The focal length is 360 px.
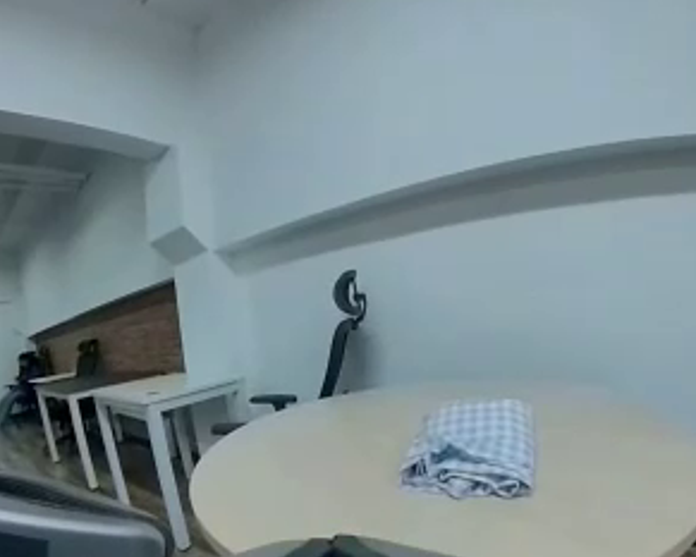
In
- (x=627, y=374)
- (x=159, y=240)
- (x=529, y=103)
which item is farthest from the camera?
(x=159, y=240)

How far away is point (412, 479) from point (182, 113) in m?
2.433

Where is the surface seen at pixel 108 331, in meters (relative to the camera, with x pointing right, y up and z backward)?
(-2.392, -0.441, -3.205)

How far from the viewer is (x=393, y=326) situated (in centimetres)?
159.4

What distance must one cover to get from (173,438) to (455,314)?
88.16 inches

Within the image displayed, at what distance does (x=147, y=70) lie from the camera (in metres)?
1.982

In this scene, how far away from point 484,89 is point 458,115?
5.55 inches

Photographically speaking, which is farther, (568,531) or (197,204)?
(197,204)

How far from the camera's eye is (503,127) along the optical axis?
1270mm

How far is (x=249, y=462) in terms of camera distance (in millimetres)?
590

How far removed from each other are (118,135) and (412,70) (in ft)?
5.092

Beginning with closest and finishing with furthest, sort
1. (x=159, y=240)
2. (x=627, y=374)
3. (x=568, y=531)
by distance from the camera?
1. (x=568, y=531)
2. (x=627, y=374)
3. (x=159, y=240)

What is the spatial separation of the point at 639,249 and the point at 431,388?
0.893 m

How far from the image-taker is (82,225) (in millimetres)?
3367

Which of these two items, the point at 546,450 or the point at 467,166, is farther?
the point at 467,166

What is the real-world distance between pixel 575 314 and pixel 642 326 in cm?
24.3

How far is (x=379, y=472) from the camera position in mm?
506

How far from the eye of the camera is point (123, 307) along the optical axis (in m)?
3.027

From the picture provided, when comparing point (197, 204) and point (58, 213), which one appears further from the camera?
point (58, 213)

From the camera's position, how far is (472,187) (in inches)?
57.26

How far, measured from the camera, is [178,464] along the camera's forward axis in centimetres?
229.3

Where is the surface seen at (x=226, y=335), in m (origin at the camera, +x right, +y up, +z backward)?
(-0.705, -0.316, -2.011)

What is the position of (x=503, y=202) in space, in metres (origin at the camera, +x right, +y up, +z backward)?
(0.600, 0.311, -1.385)
